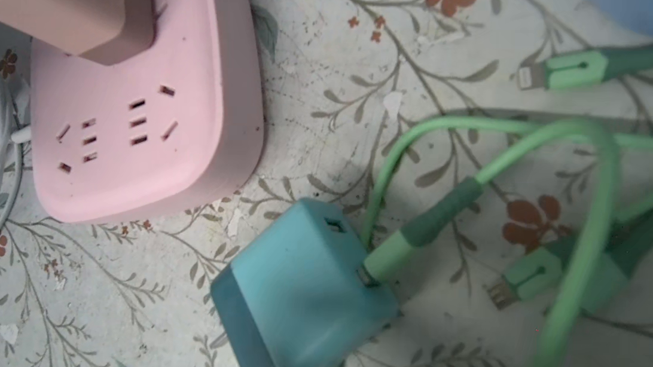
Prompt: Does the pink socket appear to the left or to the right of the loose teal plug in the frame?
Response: left

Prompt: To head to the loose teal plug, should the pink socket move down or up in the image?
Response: down

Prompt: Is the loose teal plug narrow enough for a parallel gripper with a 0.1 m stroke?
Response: Yes.

